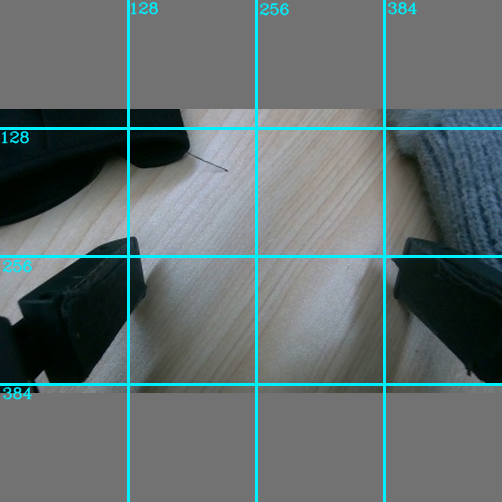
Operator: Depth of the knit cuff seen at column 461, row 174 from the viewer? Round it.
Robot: About 4 inches
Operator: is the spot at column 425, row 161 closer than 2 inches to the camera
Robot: No
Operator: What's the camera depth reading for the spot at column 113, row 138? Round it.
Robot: About 4 inches
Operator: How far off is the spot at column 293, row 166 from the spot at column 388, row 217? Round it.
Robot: About 2 inches
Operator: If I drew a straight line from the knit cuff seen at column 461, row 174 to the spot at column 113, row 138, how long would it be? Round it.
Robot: About 5 inches
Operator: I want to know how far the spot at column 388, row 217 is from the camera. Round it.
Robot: About 4 inches
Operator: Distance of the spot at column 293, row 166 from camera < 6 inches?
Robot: Yes
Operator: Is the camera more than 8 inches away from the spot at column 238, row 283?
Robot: No
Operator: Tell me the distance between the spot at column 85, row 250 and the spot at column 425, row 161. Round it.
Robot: About 6 inches
